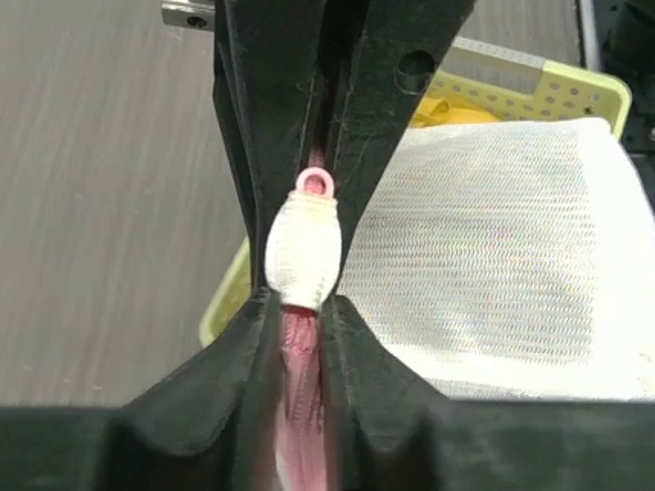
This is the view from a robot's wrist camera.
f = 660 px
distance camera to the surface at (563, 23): 60.9 cm
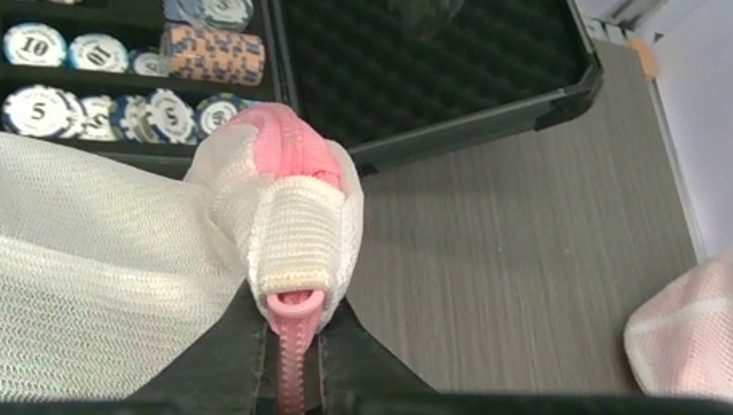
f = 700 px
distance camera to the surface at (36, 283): 13.9 cm
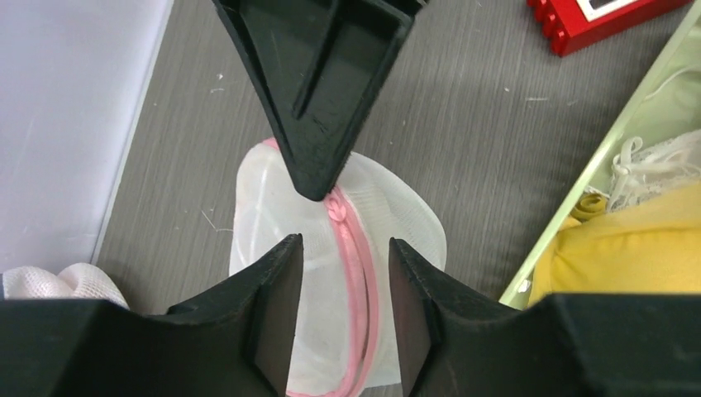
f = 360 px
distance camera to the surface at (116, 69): 43.6 cm
